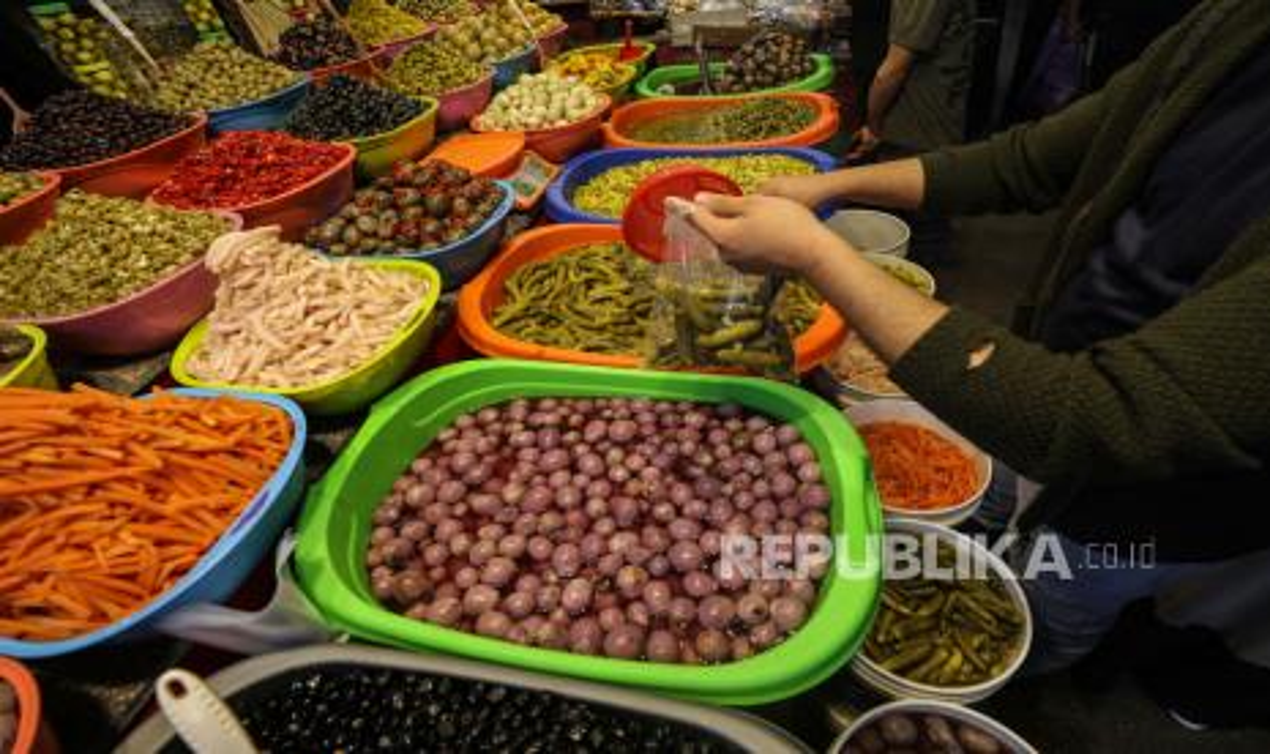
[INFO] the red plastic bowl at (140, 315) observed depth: 994 millimetres.
